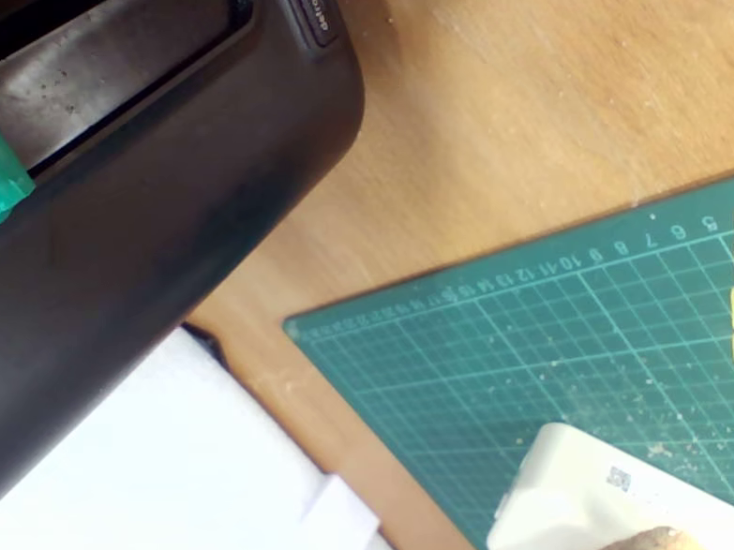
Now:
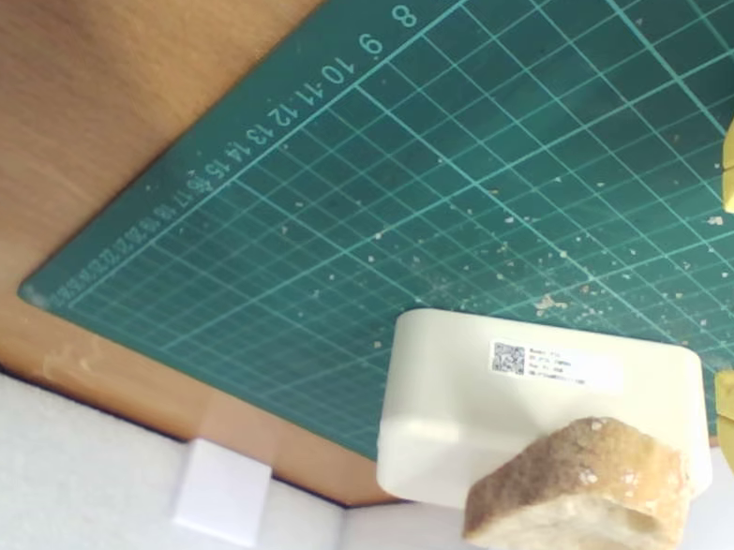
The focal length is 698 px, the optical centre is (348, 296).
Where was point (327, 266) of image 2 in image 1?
[508, 372]
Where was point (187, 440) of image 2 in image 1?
[326, 472]
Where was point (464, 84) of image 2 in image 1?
[645, 292]
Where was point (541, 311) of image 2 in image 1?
[652, 454]
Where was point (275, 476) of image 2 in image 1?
[380, 530]
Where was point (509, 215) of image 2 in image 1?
[649, 378]
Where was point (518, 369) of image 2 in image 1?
[624, 488]
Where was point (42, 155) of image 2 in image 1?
[358, 249]
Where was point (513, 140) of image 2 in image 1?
[666, 333]
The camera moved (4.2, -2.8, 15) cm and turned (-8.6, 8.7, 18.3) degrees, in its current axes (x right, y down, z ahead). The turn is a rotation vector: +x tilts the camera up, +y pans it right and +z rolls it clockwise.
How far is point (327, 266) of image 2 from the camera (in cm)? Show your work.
Match in image 1: (508, 372)
Lens distortion: small
With the camera's turn undone = (508, 372) rotated by (8.6, -8.7, -18.3) degrees = (400, 232)
Shift in x = 400 - 327 = 73 px
Pixels from centre = 400 - 348 = 52 px
Depth = (focal length * move right - pixels from centre * move ahead) / shift = (698 * 4.2 - 52 * 15) / 73 = (2931.6 - 780) / 73 = 2151.6 / 73 = 29.5 cm
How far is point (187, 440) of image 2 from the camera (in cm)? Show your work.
Match in image 1: (326, 472)
Lens distortion: small
With the camera's turn undone = (326, 472) rotated by (8.6, -8.7, -18.3) degrees = (262, 381)
Shift in x = 262 - 187 = 75 px
Pixels from centre = 262 - 348 = -86 px
Depth = (focal length * move right - pixels from centre * move ahead) / shift = (698 * 4.2 - (-86) * 15) / 75 = (2931.6 - (-1290)) / 75 = 4221.6 / 75 = 56.3 cm
